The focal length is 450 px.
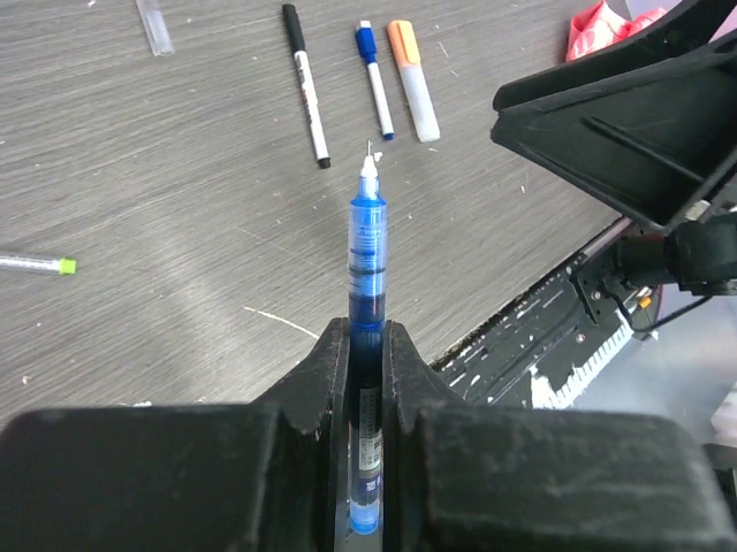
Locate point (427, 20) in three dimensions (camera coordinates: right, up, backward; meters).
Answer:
(0.061, 0.266, -0.461)

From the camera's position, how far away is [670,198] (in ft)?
0.583

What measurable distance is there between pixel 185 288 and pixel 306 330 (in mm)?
98

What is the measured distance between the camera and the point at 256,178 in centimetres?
35.8

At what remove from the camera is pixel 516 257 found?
1.592ft

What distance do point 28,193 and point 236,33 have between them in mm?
197

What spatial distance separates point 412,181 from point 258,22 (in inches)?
7.44

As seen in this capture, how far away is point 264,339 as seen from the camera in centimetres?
34.7

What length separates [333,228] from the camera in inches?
15.17

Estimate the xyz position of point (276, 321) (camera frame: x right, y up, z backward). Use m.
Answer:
(-0.072, -0.034, -0.354)

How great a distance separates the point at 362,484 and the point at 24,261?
0.873 ft

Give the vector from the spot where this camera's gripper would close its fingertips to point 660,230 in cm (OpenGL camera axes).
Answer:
(11.7, 3.6, -2.7)

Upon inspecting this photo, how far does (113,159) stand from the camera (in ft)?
1.018

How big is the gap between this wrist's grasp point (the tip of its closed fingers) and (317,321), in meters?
0.225

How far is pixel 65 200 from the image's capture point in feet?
0.965

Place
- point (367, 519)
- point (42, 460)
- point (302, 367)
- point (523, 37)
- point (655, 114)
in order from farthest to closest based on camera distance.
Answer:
point (523, 37)
point (655, 114)
point (367, 519)
point (302, 367)
point (42, 460)

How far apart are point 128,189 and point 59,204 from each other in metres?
0.043

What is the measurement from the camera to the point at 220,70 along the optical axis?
13.89 inches

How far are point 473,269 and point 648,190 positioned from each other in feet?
0.901

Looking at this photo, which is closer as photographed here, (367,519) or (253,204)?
(367,519)

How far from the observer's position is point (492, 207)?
47.6cm

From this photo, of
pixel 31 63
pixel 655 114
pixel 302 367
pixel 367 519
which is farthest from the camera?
pixel 31 63

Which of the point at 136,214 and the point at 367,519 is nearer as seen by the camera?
the point at 367,519

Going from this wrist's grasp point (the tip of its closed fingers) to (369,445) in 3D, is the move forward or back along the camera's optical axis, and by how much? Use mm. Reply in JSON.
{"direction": "back", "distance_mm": 27}

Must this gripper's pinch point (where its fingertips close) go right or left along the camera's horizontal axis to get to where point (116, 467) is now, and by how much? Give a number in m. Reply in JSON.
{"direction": "left", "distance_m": 0.016}

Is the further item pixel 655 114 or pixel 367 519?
pixel 655 114

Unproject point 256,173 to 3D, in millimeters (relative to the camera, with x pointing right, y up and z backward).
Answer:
(-89, 83, -358)
